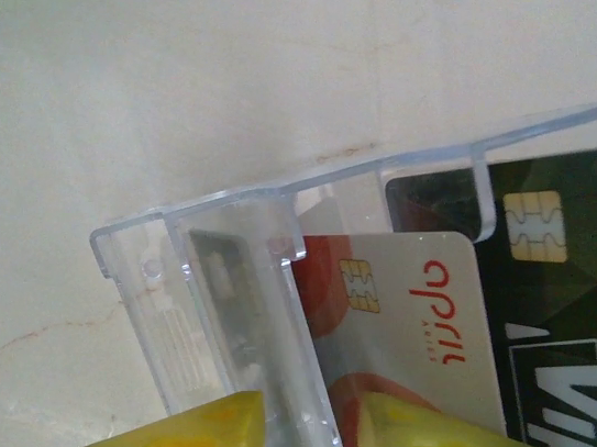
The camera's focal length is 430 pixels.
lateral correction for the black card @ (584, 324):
right 41mm
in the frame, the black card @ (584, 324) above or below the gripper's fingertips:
above
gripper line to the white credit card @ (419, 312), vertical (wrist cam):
up 29mm
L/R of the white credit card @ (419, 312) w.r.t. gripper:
right
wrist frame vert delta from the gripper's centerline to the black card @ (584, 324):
up 34mm
